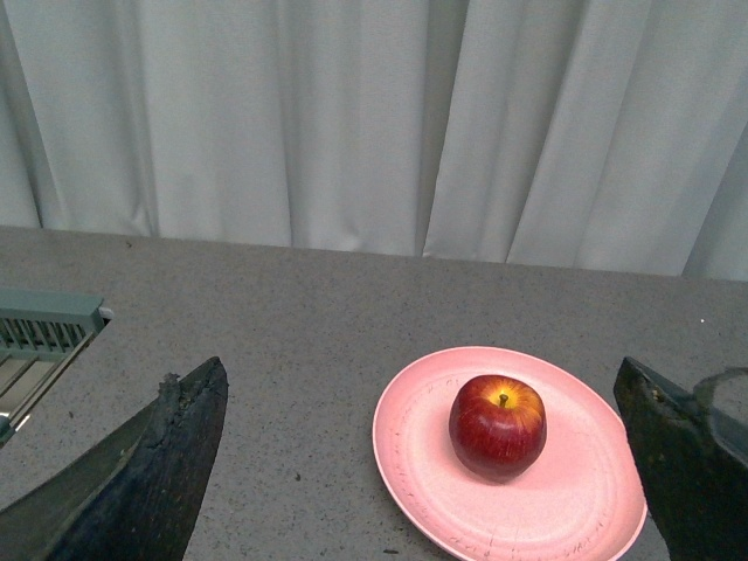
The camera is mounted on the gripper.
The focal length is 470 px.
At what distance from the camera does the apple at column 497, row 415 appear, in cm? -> approximately 35.7 centimetres
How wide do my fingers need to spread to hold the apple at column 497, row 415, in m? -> approximately 0.074 metres
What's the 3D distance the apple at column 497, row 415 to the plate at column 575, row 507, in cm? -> approximately 10.3 centimetres
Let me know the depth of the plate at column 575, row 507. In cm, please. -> approximately 37.0 centimetres
